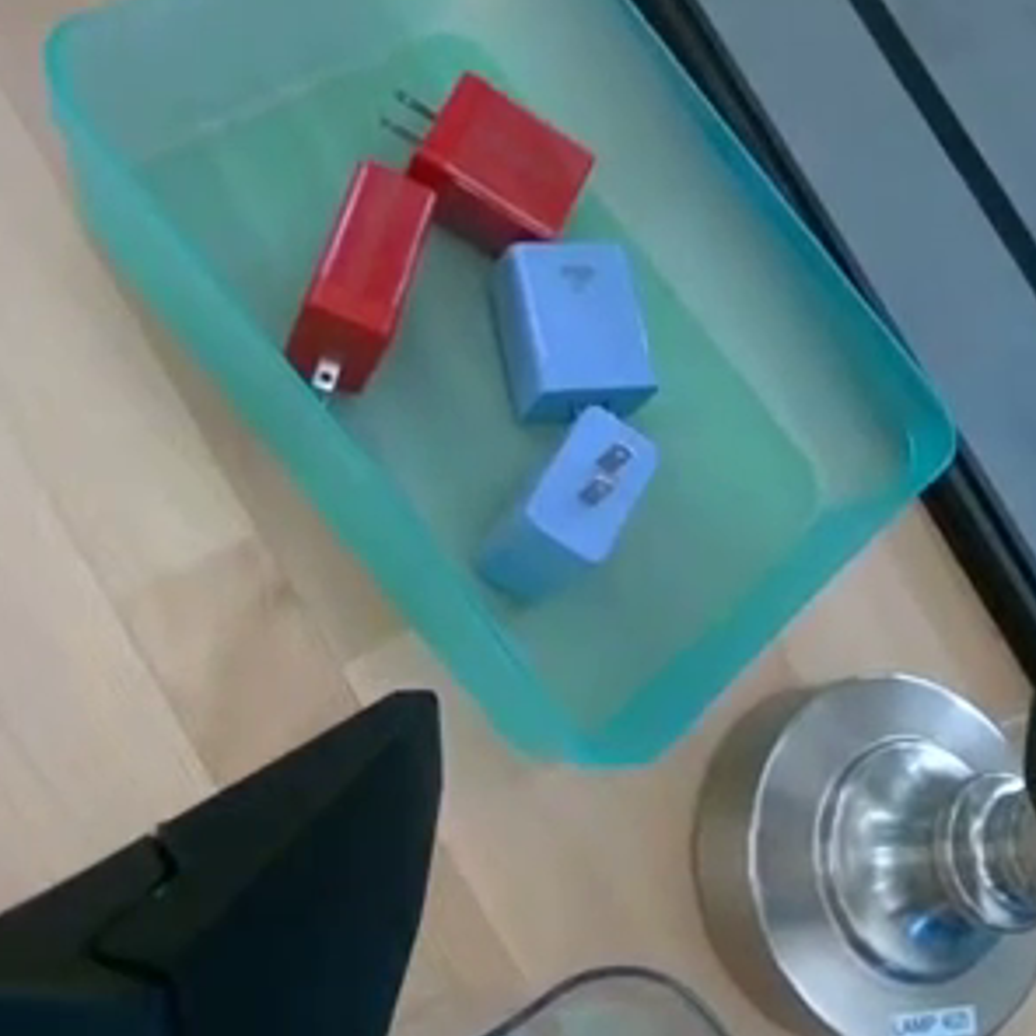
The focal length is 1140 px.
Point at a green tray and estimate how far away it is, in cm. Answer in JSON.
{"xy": [232, 99], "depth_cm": 37.2}
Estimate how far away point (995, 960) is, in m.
0.375
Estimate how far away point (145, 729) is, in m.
0.320
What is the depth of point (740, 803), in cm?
36.8
